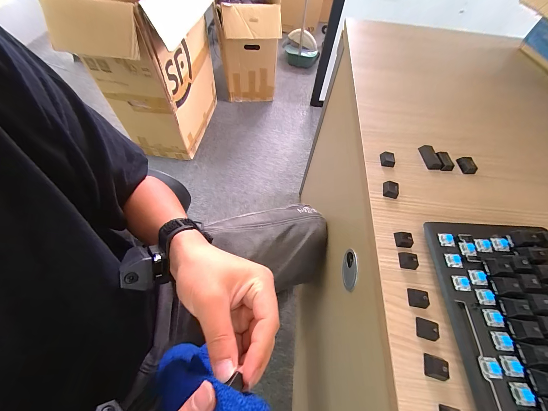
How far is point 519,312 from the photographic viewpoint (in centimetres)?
21.6

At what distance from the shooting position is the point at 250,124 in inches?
56.87

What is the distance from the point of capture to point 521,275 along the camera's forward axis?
0.754 ft

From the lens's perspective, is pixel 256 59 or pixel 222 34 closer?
pixel 222 34

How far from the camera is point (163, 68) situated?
863 mm

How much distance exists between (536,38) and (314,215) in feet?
2.099

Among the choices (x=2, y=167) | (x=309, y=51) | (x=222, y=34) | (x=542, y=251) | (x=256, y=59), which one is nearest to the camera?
(x=2, y=167)

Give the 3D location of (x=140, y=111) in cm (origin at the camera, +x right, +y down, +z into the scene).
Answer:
(-57.6, -40.4, 101.5)

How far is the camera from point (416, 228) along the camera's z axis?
287mm

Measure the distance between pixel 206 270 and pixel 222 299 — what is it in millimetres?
30

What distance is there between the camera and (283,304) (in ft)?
3.127

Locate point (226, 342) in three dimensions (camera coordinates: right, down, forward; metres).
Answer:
(-0.037, 0.105, 0.181)

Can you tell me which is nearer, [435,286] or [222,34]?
[435,286]

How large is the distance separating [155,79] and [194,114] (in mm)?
297

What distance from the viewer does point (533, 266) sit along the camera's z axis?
0.769 feet

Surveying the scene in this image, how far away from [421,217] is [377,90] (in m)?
0.265

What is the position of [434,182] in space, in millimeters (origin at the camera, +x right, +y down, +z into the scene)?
(224, -32, 328)

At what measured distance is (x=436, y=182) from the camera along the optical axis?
0.329 metres

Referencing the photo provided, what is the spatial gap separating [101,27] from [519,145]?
43.13 inches

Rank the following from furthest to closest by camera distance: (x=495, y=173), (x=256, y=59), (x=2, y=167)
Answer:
1. (x=256, y=59)
2. (x=495, y=173)
3. (x=2, y=167)

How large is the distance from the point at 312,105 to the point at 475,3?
2.941ft

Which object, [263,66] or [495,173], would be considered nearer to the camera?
[495,173]

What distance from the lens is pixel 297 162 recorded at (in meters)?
1.291
